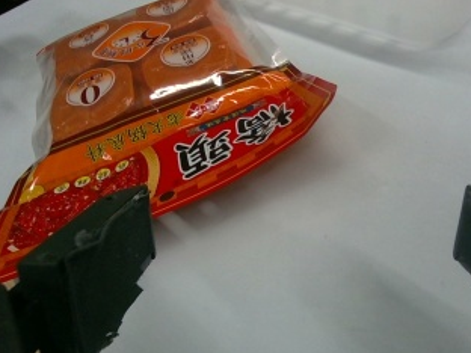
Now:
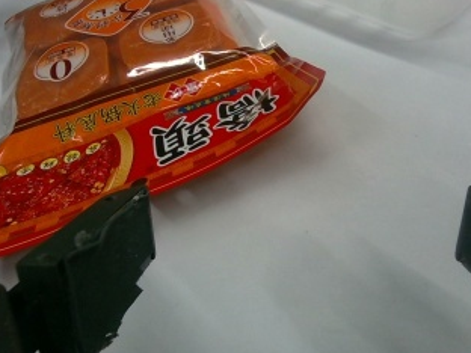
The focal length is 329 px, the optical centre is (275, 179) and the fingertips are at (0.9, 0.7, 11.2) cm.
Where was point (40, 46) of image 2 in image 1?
[70, 74]
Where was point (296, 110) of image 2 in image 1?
[311, 123]
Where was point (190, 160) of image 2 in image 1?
[214, 173]
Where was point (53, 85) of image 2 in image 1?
[84, 109]
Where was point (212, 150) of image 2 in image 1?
[233, 162]
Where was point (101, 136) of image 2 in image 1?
[129, 154]
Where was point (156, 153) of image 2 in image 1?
[181, 167]
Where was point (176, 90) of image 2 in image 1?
[196, 108]
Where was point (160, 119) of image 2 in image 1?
[183, 136]
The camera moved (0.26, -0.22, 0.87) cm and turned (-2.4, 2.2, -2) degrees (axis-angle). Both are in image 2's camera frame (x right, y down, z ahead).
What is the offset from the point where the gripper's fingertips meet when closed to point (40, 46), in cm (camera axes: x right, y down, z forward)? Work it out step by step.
Match in image 1: (70, 74)
Lens distortion: small
With the camera's turn undone = (70, 74) rotated by (2.4, -2.2, 2) degrees = (53, 48)
Disparity in x = 53 - 40 = 13 px
Pixels from centre = 53 - 275 = -222 px
Depth = (focal length * move right - pixels from centre * move ahead) / disparity = (329 * 0.26 - (-222) * 0.87) / 13 = (85.54 - (-193.14)) / 13 = 278.68 / 13 = 21.4 cm
Right of the camera ≈ -15.5 cm
Down from the camera ≈ -8.8 cm
Offset = (right, down, depth) - fingertips = (-15.5, -8.8, 21.4) - (0.9, 0.7, 11.2) = (-16.4, -9.5, 10.2) cm
Between the fingers? no
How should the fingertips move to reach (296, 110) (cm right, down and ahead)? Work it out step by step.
Match in image 1: (311, 123)
Lens distortion: small
With the camera's turn undone = (311, 123) rotated by (2.4, -2.2, 2) degrees = (301, 110)
Disparity in x = 301 - 296 = 5 px, too small to triangulate
Estimated depth ≈ 16.1 cm
Right of the camera = (x - centre x) * depth / focal length = (296 - 275) * 16.1 / 329 = 1.0 cm
Down from the camera = (y - centre y) * depth / focal length = (110 - 179) * 16.1 / 329 = -3.4 cm
Offset = (right, down, depth) - fingertips = (1.0, -3.4, 16.1) - (0.9, 0.7, 11.2) = (0.1, -4.1, 4.9) cm
Between the fingers? no
